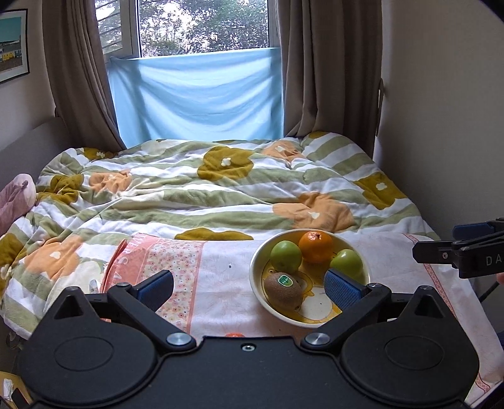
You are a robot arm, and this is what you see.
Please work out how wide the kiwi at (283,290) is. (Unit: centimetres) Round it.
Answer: 5 cm
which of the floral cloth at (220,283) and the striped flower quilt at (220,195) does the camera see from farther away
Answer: the striped flower quilt
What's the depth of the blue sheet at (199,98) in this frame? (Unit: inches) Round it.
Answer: 54 in
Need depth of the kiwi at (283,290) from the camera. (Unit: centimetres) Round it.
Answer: 32 cm
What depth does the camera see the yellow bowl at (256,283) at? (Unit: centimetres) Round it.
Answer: 35 cm
